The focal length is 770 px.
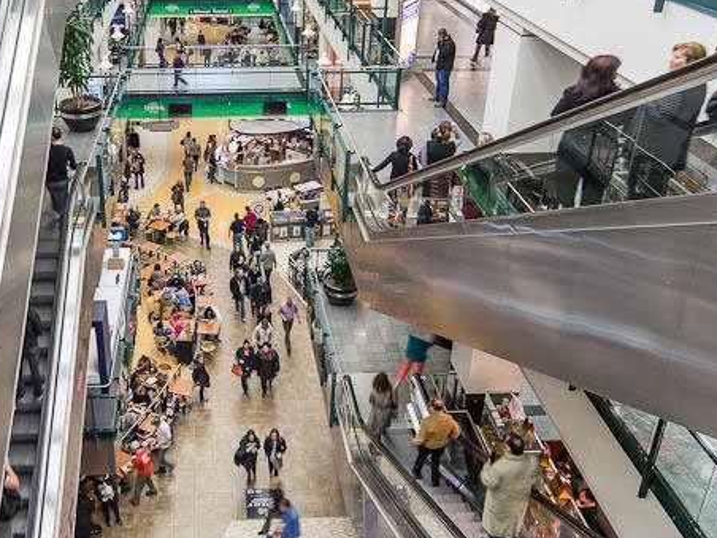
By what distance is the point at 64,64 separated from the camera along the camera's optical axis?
34.8 ft

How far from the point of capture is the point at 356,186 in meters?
11.0

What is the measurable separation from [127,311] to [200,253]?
518 centimetres

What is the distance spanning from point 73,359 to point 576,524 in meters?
4.83

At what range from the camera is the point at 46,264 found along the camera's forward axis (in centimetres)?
807

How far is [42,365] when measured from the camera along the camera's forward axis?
7137mm

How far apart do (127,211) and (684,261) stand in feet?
51.8

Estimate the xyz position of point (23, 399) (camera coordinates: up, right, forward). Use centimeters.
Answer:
(-123, -317, 688)

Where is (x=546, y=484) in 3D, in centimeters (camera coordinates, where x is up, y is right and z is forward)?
(-235, 198, 893)

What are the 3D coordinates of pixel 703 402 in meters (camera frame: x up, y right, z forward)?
(-0.55, 1.40, 3.50)

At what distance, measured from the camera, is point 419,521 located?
7.67 meters

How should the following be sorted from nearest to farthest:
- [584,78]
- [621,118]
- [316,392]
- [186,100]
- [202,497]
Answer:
[621,118] → [584,78] → [202,497] → [316,392] → [186,100]

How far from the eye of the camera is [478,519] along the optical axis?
7344 mm

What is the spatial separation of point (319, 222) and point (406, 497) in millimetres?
10799

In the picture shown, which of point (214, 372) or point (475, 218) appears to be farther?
point (214, 372)

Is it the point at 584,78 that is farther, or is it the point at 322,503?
the point at 322,503

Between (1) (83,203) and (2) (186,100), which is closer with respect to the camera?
(1) (83,203)

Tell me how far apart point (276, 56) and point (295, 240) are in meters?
4.69

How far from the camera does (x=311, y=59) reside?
19542 mm

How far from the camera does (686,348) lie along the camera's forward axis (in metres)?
3.53

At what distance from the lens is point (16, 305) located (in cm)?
537

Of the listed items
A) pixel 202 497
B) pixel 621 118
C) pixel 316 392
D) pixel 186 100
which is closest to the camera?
pixel 621 118

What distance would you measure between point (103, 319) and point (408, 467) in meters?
4.46
